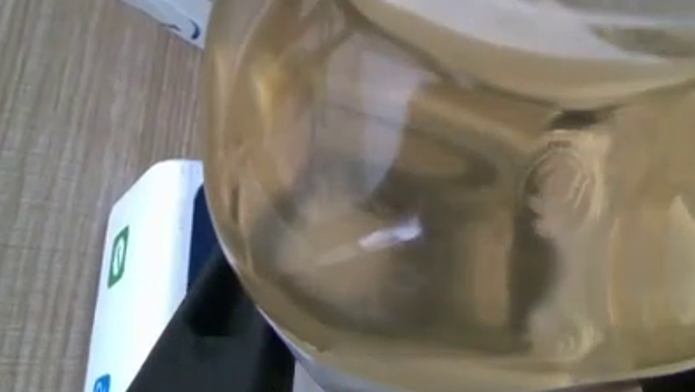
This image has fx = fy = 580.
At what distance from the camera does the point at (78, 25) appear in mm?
~243mm
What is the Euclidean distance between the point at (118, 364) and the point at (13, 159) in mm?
~91mm
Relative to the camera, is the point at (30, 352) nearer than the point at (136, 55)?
yes
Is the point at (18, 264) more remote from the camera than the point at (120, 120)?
no
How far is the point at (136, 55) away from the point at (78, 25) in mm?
~24mm
